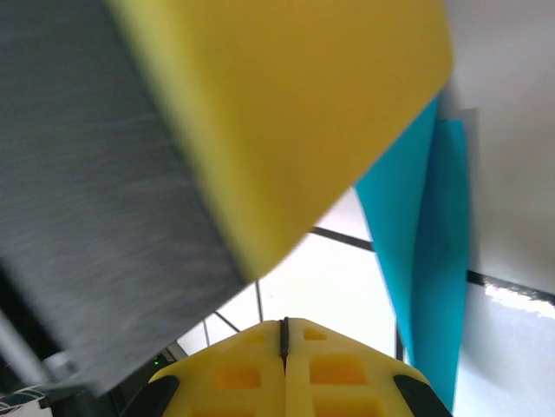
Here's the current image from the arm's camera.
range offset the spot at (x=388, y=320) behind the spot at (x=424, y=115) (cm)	4
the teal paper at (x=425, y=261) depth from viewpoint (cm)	11
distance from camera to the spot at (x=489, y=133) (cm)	9
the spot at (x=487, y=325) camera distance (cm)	10
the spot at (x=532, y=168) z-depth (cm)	8
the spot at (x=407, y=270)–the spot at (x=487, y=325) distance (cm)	3
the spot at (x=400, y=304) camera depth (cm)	12
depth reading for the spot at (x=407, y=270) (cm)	12
